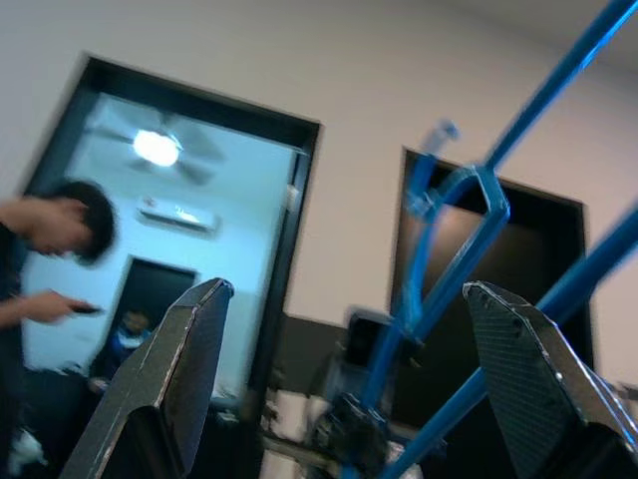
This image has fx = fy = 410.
If I'm looking through this camera, how far away is the spot at (526, 457)? In centimeters, please. Use a full sentence.
Measured from the camera, the spot at (526, 457) is 7.7 centimeters away.
Who is nearer to the camera, the spot at (196, 382) or the spot at (67, 241)? Use a full sentence.
Out of the spot at (196, 382) and the spot at (67, 241), closest to the camera is the spot at (196, 382).
Which one is more distant from the lens: the spot at (204, 379) or the spot at (104, 197)? Use a full sentence.
Comparing the spot at (204, 379) with the spot at (104, 197), the object at greater depth is the spot at (104, 197).
If I drew a straight line from the spot at (67, 241) to the spot at (20, 370), how long would it be? In centimeters, please. Use a full sentence.
The straight-line distance between the spot at (67, 241) and the spot at (20, 370) is 30.1 centimeters.
How far is the spot at (20, 370) from where the picture was taken? In centimeters, please. Use a full sentence.
From the viewpoint of this photo, the spot at (20, 370) is 90.5 centimeters away.
